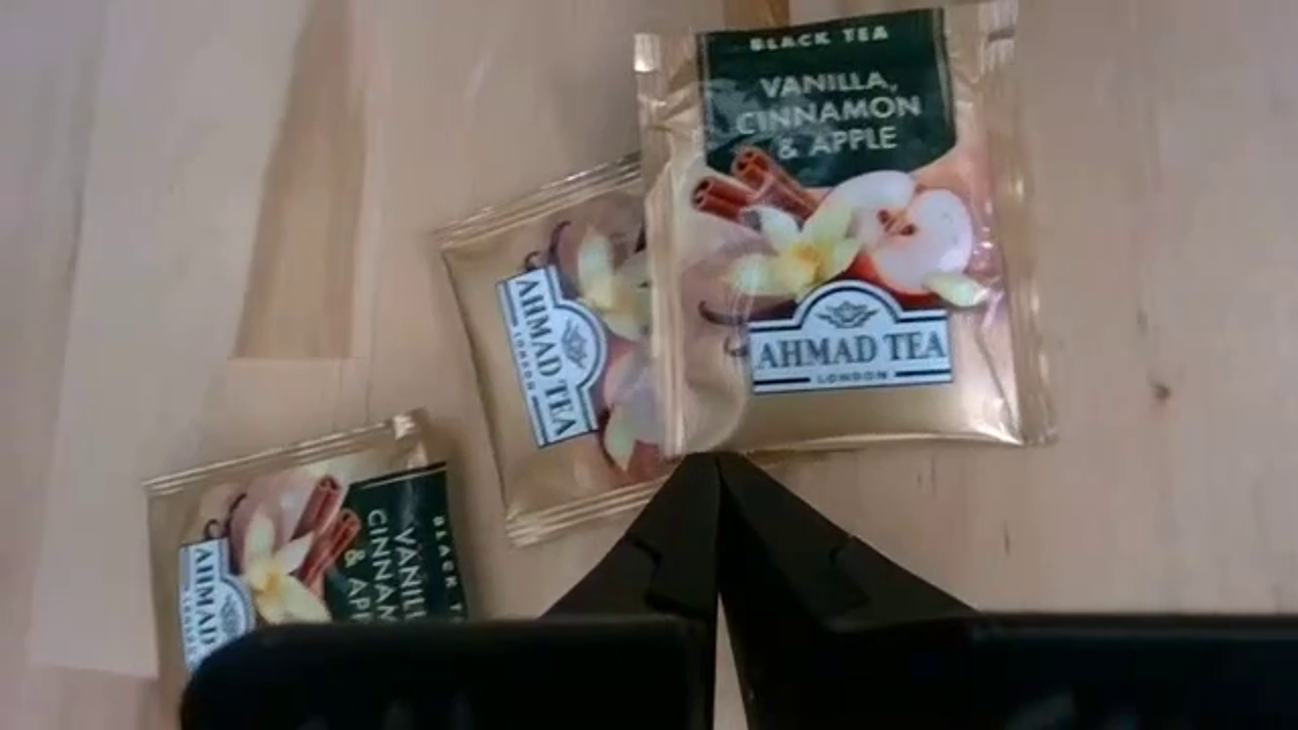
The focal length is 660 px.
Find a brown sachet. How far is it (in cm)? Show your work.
Location: (836, 199)
Opposite edges: (650, 249), (1024, 220)
Size in pixels = sqrt((1024 - 650)^2 + (249 - 220)^2) = 375 px
Real size: about 6.3 cm
Depth = focal length * real size / size in pixels = 660 * 6.3 / 375 = 11.1 cm
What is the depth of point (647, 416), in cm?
11.9
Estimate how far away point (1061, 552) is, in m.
0.104
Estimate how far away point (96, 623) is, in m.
0.146
